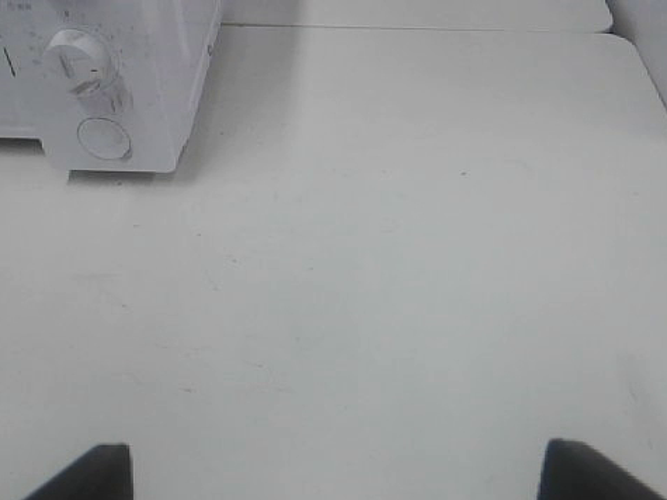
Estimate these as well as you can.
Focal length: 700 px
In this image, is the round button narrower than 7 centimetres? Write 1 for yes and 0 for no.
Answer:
1
